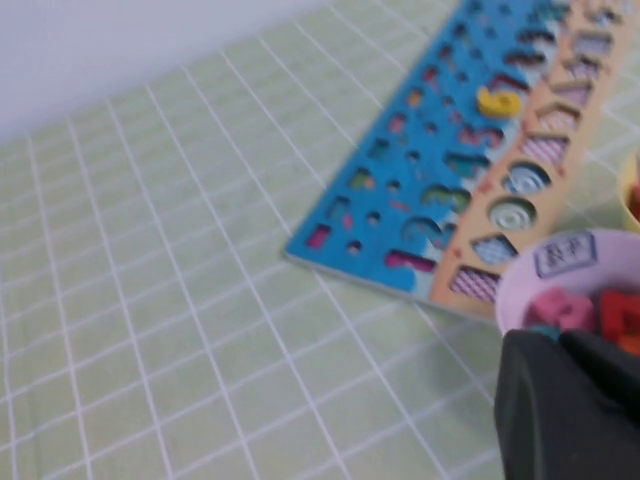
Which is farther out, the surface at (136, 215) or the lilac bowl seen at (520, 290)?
surface at (136, 215)

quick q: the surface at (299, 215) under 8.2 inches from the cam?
nope

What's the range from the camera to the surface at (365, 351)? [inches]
16

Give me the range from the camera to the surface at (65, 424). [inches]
17

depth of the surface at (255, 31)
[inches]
30

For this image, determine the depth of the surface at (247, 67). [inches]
28

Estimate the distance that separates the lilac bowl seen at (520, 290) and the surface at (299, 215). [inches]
8

